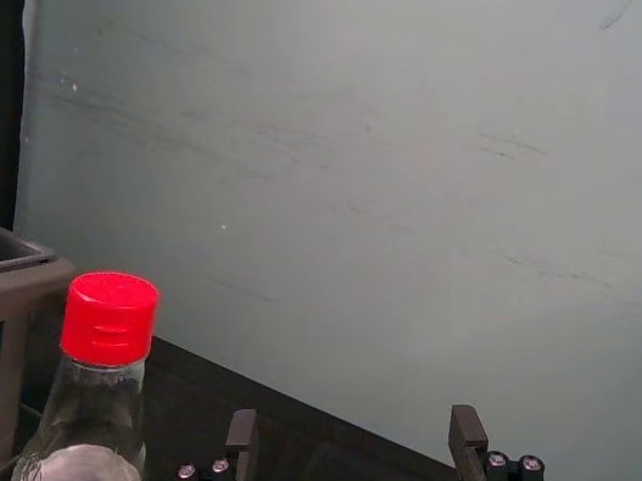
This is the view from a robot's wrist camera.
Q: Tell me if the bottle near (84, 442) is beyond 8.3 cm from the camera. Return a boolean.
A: True
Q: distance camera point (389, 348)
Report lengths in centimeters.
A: 69.9 cm.
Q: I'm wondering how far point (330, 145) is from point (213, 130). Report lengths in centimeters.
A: 18.3 cm.
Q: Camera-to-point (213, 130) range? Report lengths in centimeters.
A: 72.0 cm.
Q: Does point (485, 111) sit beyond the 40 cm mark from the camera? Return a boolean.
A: True
